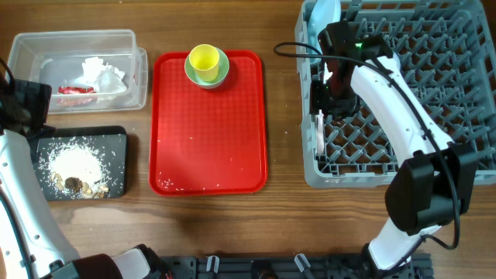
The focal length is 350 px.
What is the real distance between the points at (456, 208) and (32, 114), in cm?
63.7
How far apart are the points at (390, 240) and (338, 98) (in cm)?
27.4
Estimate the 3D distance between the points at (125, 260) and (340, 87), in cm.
48.7
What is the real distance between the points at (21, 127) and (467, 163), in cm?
57.2
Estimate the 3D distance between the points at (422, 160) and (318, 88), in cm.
33.7
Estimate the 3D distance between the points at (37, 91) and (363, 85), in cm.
54.7
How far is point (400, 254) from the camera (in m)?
0.603
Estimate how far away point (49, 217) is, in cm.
42.0
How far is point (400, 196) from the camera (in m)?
0.477
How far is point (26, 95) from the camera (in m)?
0.590
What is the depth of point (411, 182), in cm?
43.7
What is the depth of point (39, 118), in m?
0.594
